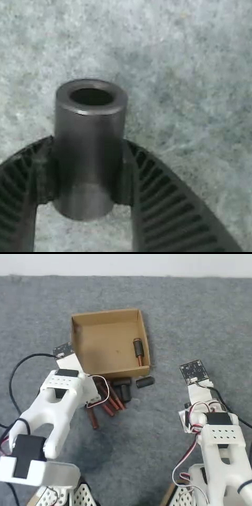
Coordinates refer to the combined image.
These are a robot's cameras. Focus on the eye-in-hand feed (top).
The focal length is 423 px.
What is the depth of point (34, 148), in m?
0.122
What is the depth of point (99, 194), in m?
0.119
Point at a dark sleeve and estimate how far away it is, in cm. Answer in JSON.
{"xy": [90, 144], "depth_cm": 11.1}
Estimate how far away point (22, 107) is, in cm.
13.8
